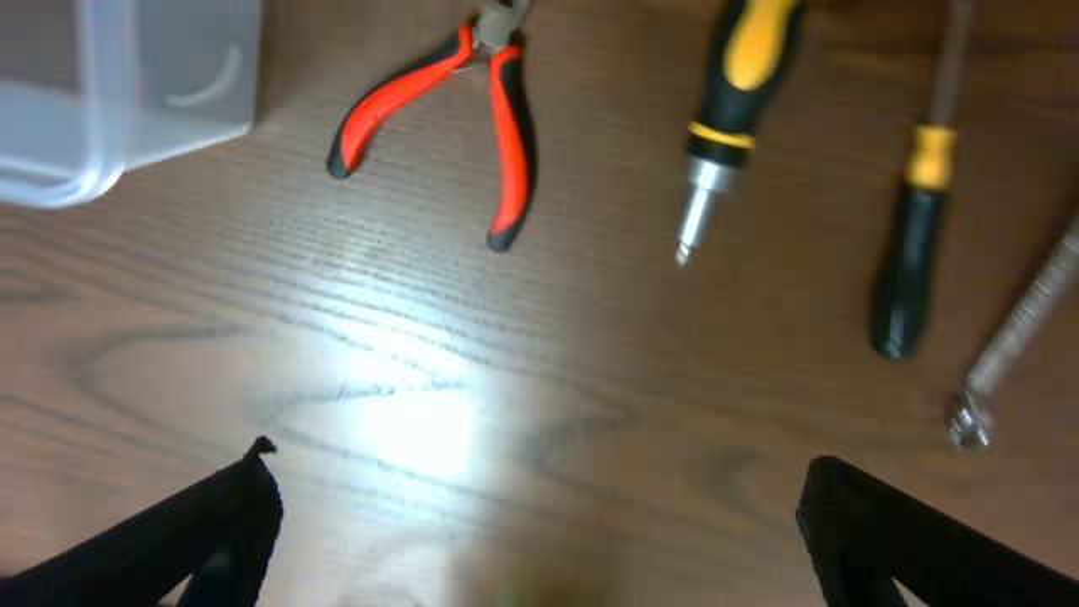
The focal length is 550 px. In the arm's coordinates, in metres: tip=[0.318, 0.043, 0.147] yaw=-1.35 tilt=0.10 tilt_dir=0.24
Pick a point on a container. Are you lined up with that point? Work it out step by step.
Container: pixel (128, 73)
Going straight down, the gripper lands at: (537, 262)
Error right in the picture ≈ -0.106 m
Error up in the picture ≈ 0.074 m
Picture right, in the arm's axes = (cos(yaw), sin(yaw)) = (cos(-1.35), sin(-1.35)) = (0.219, -0.976)
Picture up, in the arm's axes = (-sin(yaw), cos(yaw)) = (0.976, 0.219)
Move = error right × picture right + error up × picture up = -0.106 × (0.219, -0.976) + 0.074 × (0.976, 0.219) = (0.049, 0.120) m
Goal = tip + move = (0.318, 0.043) + (0.049, 0.120) = (0.367, 0.163) m
Distance to move = √(0.049² + 0.120²) = 0.130 m
Lined up (within 0.02 m)? 0.130 ≥ 0.02, so no
